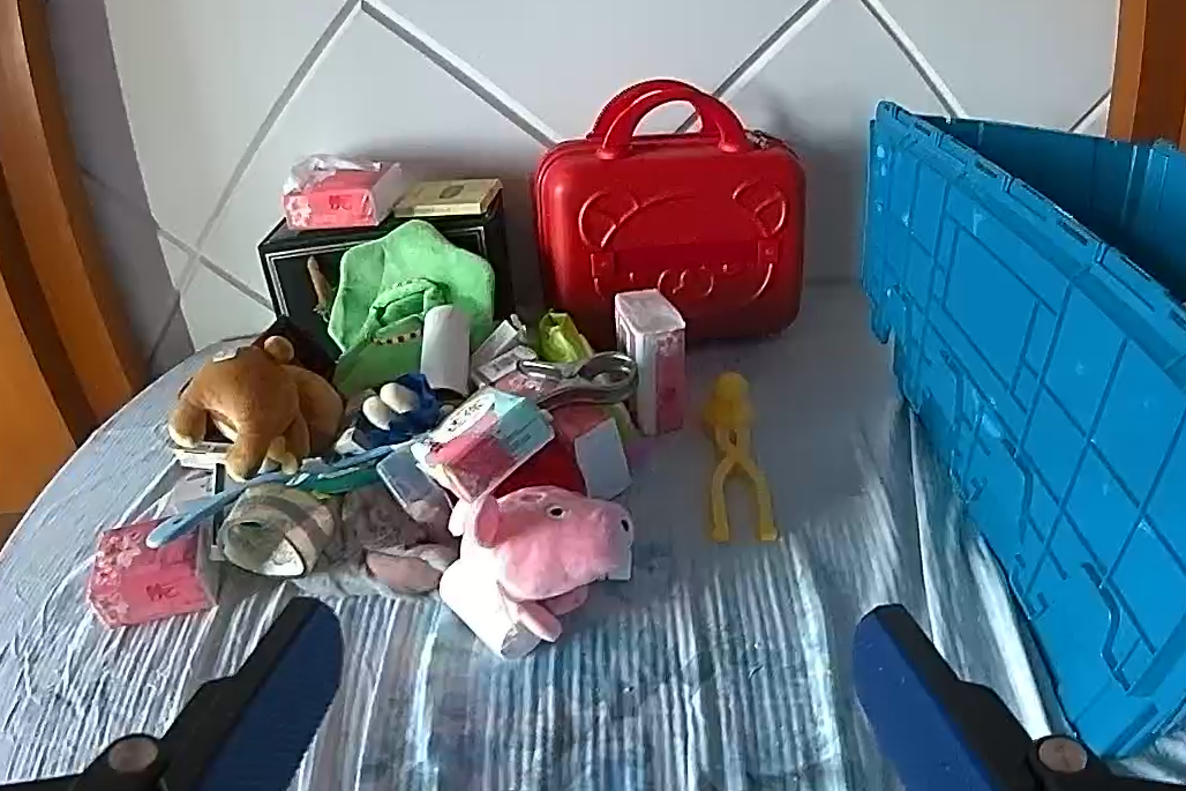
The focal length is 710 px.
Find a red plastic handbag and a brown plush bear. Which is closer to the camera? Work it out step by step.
Red plastic handbag: pixel (698, 218), depth ≈ 72.6 cm
Brown plush bear: pixel (262, 401), depth ≈ 54.2 cm
Depths: 54.2 < 72.6
Closer: brown plush bear
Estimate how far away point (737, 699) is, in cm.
45.2
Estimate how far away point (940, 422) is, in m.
0.557
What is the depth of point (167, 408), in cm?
80.3
